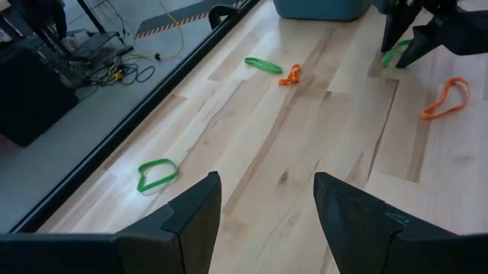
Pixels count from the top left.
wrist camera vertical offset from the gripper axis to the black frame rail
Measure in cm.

13.9cm down.

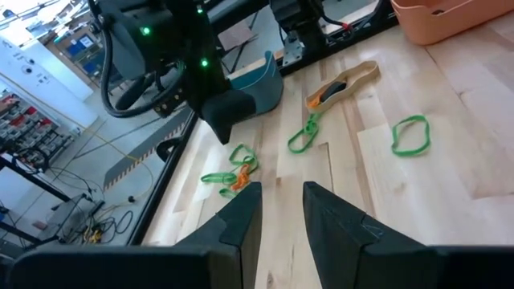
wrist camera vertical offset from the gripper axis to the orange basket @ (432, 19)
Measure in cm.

10.4cm up.

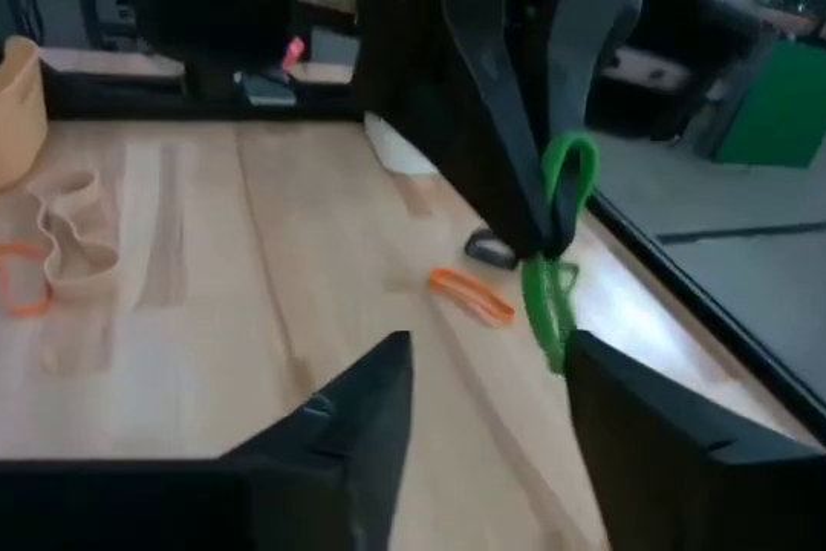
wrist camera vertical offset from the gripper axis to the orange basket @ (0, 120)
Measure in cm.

3.5cm up.

